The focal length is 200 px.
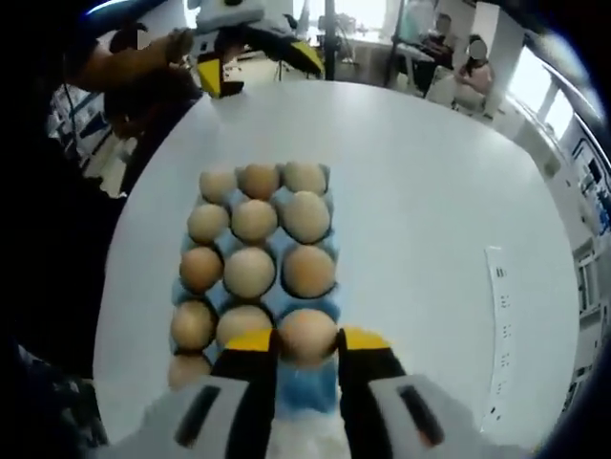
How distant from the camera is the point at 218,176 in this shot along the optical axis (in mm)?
201

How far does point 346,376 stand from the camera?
0.07m

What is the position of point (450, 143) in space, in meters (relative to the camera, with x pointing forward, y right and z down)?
(0.346, 0.332, -0.214)

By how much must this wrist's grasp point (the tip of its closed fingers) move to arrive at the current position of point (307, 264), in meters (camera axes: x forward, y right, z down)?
(0.034, -0.011, -0.032)

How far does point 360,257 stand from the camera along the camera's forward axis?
0.713 feet

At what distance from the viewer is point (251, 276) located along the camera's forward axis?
0.518ft

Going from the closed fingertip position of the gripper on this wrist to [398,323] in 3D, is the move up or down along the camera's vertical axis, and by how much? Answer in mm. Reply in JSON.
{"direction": "down", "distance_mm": 39}

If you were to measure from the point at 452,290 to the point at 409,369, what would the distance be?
0.11 metres

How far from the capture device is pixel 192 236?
179mm

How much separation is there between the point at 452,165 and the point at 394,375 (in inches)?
15.98

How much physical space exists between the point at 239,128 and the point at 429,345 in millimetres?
444

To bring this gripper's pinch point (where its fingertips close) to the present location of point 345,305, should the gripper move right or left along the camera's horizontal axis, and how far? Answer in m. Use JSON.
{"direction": "right", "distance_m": 0.026}

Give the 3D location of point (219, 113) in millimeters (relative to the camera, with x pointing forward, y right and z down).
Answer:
(353, -197, -271)

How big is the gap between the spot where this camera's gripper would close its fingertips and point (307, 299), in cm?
4.0

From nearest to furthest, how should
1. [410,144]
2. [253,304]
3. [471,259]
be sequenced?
1. [253,304]
2. [471,259]
3. [410,144]

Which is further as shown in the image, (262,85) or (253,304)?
(262,85)

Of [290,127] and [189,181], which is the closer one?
[189,181]

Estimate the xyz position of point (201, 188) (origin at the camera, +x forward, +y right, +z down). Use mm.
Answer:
(199, -119, -53)

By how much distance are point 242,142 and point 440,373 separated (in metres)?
0.44

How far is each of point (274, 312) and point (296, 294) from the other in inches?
0.98

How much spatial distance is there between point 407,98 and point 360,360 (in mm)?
639

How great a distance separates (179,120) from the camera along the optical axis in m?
0.35

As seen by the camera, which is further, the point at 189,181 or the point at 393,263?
the point at 189,181

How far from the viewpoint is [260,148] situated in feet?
0.96

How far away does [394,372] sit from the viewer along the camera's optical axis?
63 mm

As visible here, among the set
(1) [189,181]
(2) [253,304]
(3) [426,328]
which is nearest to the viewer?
(2) [253,304]

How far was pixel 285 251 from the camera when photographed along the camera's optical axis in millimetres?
181
